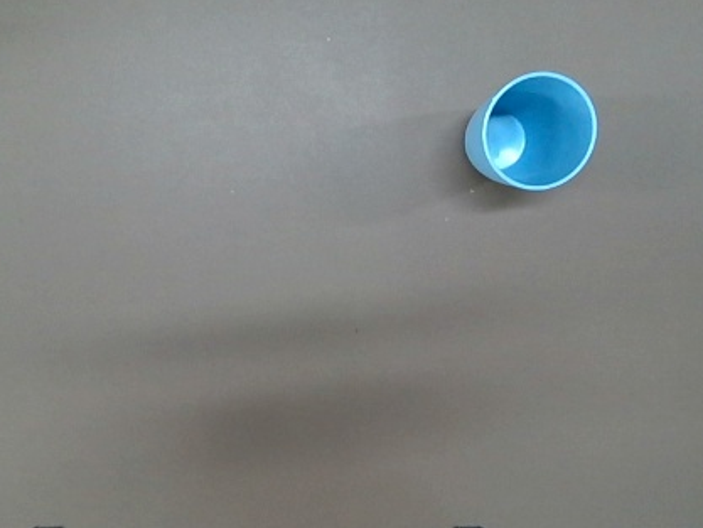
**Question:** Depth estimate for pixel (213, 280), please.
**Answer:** 56.0 cm

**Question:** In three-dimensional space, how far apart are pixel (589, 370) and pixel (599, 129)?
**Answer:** 20.9 cm

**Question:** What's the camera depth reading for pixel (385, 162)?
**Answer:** 55.8 cm

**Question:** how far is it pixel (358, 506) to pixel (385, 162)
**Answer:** 31.2 cm

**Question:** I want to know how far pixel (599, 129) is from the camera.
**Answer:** 56.7 cm

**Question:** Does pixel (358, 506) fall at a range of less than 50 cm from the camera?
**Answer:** No

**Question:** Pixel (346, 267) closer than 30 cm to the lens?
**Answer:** No

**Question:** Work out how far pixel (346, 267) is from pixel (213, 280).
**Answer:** 11.6 cm

